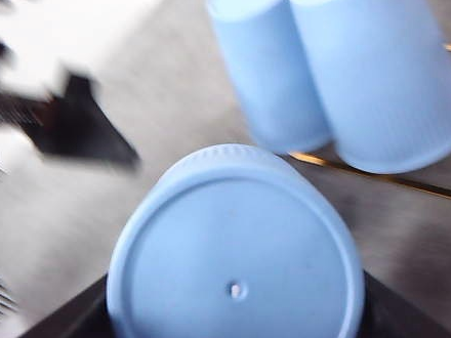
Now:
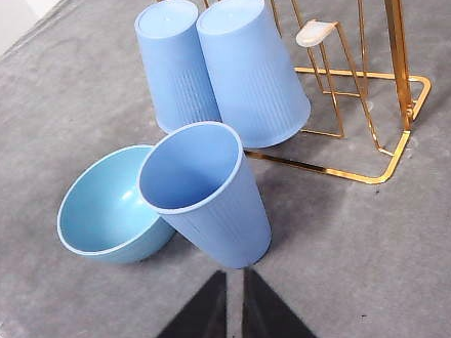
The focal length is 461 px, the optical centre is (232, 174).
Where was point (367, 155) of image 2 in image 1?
out of view
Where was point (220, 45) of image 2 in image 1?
[325, 20]
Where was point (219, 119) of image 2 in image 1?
[327, 129]
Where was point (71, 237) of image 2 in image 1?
hidden
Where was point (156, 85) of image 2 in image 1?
[240, 85]
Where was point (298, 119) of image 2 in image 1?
out of view
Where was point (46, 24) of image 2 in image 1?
[153, 22]
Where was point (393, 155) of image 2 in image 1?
out of view
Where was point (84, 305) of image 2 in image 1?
out of view
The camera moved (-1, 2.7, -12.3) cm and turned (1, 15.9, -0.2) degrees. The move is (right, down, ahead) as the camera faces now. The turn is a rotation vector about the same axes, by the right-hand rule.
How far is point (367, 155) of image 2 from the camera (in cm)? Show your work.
Match in image 1: out of view, so can't triangulate
Depth by eye ≈ 40.8 cm
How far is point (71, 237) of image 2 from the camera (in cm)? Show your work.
Match in image 1: hidden, so can't triangulate
Depth by eye ≈ 41.6 cm
